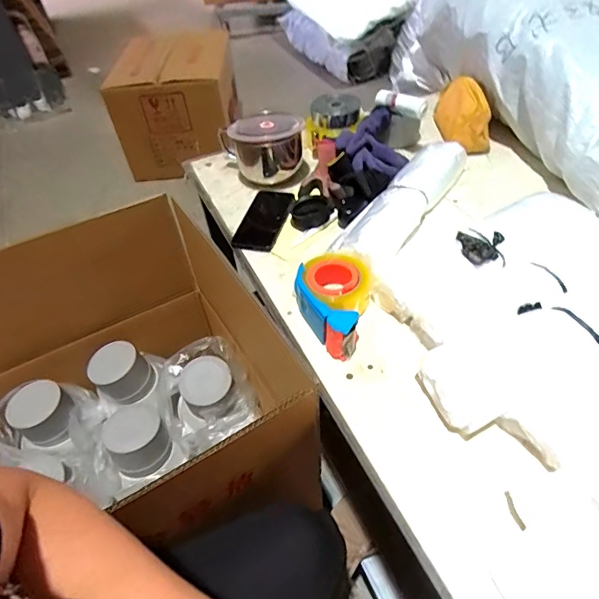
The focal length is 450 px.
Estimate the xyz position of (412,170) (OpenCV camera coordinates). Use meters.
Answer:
(0.209, -0.238, 0.823)

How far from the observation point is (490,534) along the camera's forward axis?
1.490 ft

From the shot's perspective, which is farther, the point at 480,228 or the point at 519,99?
the point at 519,99

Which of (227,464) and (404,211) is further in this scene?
(404,211)

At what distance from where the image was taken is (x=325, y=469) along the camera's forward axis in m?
0.95

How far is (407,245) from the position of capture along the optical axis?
0.75 metres

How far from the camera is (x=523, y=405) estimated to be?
514mm

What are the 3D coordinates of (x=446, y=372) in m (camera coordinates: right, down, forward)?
(0.177, 0.088, 0.537)

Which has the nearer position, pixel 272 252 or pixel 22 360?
pixel 272 252

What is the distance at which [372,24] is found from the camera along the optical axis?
2.12 metres

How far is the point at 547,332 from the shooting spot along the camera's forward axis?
1.860 feet

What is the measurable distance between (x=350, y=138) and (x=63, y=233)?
1.777ft

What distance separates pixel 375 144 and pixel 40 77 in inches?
87.08

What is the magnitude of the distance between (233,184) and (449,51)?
603mm

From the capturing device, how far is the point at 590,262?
0.65 metres

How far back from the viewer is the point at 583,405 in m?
0.51

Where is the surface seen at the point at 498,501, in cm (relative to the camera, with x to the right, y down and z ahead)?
(21.0, 21.4, 47.1)

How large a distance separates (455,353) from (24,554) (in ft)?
1.54

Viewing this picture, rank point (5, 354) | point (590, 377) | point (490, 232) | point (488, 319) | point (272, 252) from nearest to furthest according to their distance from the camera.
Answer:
point (590, 377)
point (488, 319)
point (490, 232)
point (272, 252)
point (5, 354)

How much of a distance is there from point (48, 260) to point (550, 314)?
79.1cm

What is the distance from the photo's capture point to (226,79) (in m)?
1.69

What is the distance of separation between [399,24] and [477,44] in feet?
5.07

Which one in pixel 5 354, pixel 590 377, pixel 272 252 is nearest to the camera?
pixel 590 377
